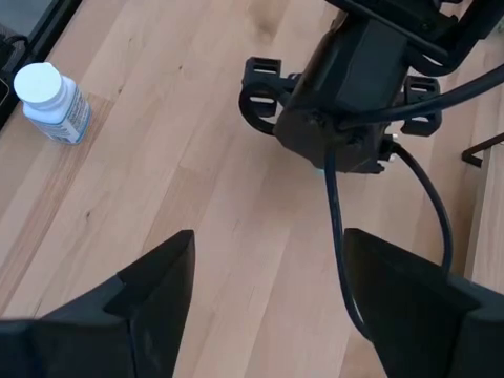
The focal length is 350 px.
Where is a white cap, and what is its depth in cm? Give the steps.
Location: (37, 83)
Endpoints: (14, 87), (60, 80)
Size in pixels = √((60 − 14)² + (87 − 80)²) = 47 px
True size ≈ 3.9 cm
Depth = focal length × true size ÷ size in pixels = 350 × 3.9 ÷ 47 = 29.0 cm
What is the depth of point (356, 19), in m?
0.19
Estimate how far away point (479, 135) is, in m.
0.44
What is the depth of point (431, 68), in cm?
19.4
